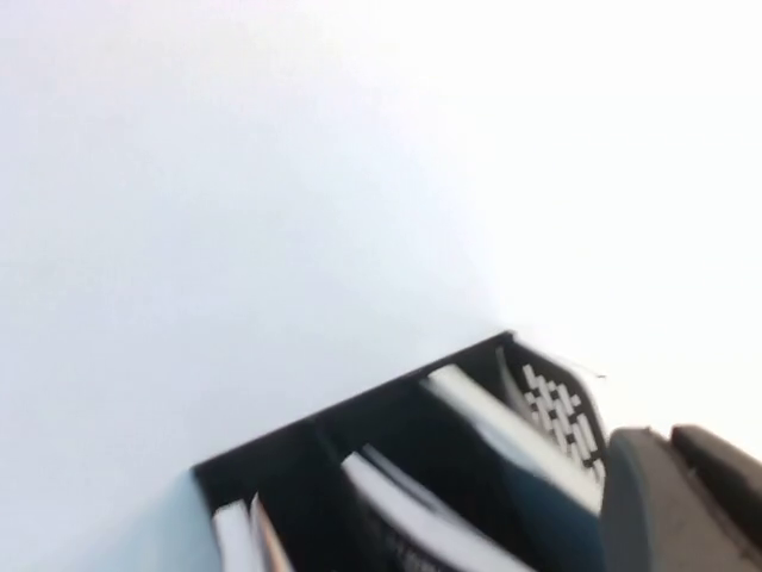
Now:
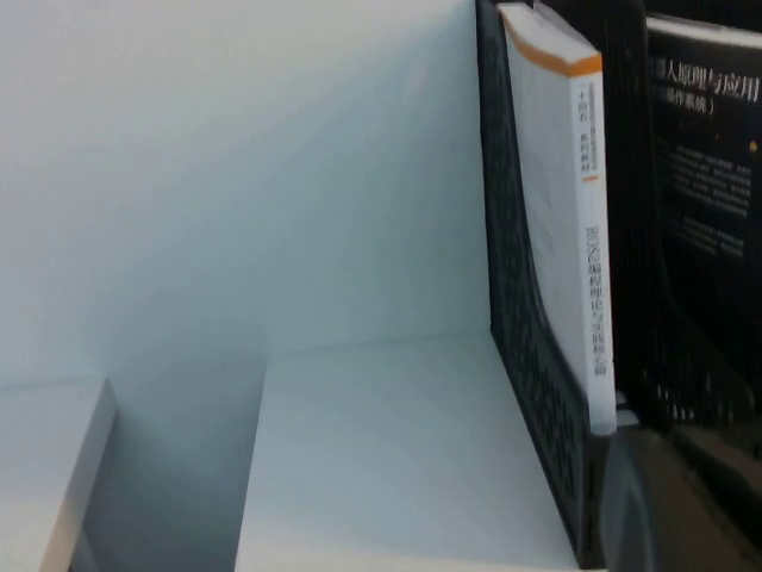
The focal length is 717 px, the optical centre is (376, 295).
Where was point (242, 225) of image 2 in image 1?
out of view
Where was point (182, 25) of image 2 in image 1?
out of view
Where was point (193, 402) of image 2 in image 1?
out of view
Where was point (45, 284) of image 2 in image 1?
out of view
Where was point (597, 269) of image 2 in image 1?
out of view
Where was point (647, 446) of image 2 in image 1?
on the gripper
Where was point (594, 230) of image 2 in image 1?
out of view
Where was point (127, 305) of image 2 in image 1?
out of view
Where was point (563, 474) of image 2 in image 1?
out of view
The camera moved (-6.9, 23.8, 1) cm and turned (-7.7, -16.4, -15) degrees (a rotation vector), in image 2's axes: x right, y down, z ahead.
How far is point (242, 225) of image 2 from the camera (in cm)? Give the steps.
In image 1: out of view, so can't triangulate
Depth by eye ≈ 59.1 cm
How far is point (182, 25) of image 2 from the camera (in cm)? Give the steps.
In image 1: out of view, so can't triangulate
Depth by eye ≈ 51.8 cm
